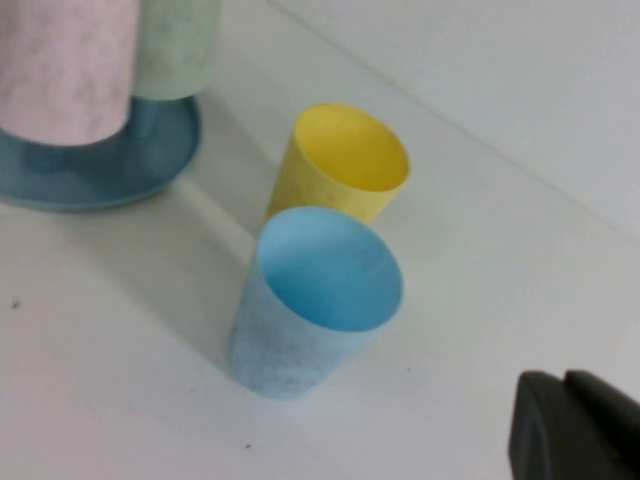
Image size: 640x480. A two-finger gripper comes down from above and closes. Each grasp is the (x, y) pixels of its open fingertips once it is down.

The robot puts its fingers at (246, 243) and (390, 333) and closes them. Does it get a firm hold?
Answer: Yes

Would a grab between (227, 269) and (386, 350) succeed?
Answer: Yes

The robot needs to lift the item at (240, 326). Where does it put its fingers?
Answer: [[237, 250], [387, 347]]

